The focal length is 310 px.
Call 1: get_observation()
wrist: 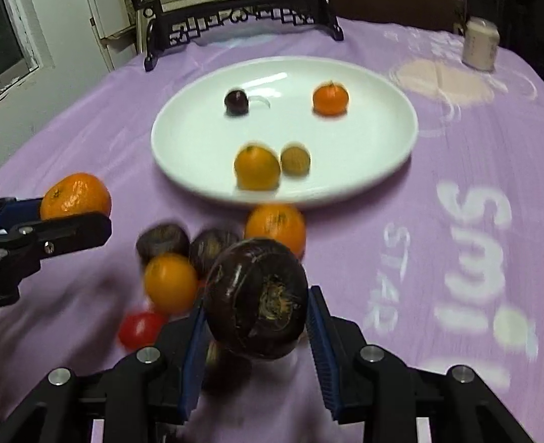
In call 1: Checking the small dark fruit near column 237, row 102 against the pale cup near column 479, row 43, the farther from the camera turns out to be the pale cup.
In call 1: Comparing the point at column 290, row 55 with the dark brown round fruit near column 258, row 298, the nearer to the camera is the dark brown round fruit near column 258, row 298.
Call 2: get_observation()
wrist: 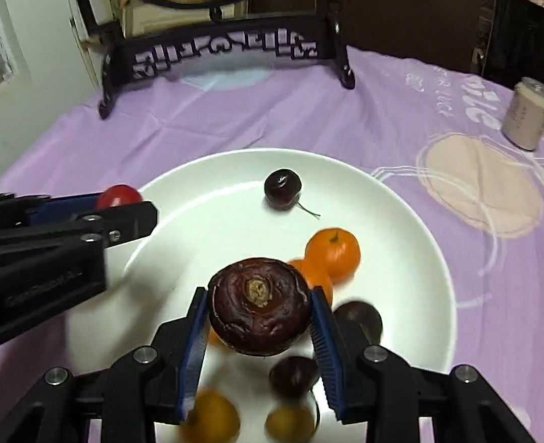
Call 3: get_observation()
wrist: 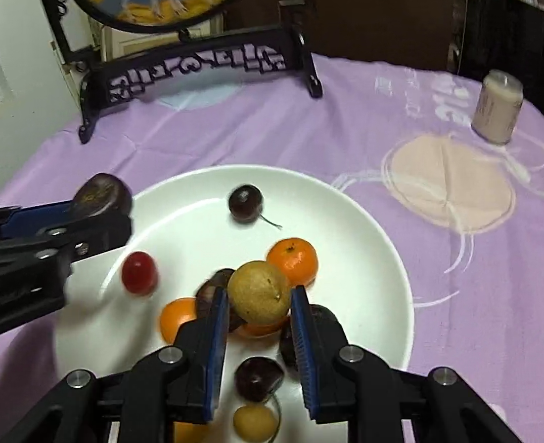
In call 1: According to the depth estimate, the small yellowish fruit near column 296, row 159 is 0.24 m from the camera.
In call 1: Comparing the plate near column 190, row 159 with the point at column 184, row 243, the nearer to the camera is the point at column 184, row 243.
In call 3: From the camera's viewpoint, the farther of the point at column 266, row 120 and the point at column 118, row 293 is the point at column 266, row 120.
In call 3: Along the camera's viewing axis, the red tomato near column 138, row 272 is 0.22 m out.
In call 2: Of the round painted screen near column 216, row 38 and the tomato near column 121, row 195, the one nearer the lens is the tomato.
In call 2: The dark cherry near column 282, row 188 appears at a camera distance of 0.24 m.
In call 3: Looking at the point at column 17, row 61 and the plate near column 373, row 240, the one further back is the point at column 17, row 61.
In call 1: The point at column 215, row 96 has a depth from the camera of 0.35 m.
